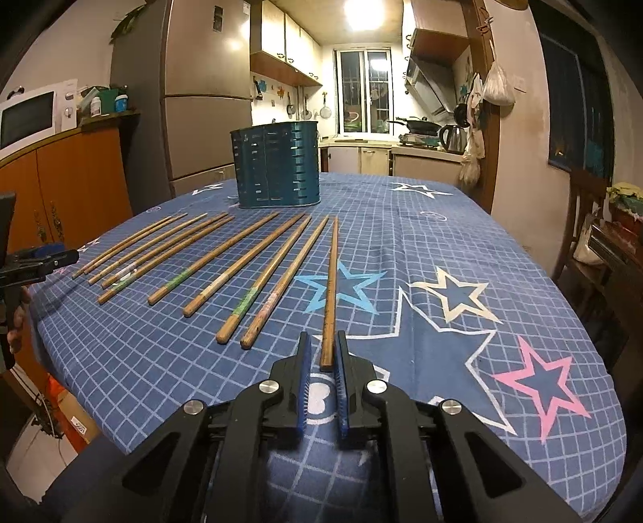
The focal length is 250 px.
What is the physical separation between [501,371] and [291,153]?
14.68 inches

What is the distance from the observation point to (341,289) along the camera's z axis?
0.602ft

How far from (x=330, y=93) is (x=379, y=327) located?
11.810 feet

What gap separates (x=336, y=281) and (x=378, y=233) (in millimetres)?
114

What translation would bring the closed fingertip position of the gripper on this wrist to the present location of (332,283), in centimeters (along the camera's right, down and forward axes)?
(0.8, -2.9, 5.6)

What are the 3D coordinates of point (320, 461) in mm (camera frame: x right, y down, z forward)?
(0, 74, 78)

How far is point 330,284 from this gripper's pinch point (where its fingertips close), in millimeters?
62

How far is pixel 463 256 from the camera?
0.731 feet

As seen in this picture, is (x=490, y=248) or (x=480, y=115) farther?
(x=480, y=115)

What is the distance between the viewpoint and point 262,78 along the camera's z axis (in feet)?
6.58

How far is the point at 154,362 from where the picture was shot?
0.12 meters

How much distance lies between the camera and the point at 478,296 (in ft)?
0.54

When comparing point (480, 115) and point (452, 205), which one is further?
point (480, 115)

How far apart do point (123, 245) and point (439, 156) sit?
1.58m

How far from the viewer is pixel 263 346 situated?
13.7 centimetres

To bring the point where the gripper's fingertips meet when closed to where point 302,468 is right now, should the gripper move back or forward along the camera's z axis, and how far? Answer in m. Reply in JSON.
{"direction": "back", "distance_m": 0.055}

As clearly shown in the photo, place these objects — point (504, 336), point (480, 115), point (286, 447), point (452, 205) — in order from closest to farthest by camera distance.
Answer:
point (286, 447), point (504, 336), point (452, 205), point (480, 115)

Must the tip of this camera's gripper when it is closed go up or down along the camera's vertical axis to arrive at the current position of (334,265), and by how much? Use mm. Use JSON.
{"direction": "up", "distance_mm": 44}

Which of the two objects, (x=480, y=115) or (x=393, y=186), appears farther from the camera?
(x=480, y=115)

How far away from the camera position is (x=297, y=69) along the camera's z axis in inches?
74.62

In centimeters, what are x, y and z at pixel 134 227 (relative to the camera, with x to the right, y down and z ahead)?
(-38.5, -9.6, 39.9)

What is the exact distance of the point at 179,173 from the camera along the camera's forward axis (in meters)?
0.81

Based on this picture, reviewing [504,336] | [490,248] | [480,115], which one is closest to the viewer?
[504,336]

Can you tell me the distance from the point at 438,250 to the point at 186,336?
237 mm

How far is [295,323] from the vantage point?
0.502ft

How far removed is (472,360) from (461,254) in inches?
5.73

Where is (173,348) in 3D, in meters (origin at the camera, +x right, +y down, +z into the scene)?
(-0.093, 0.047, 0.132)
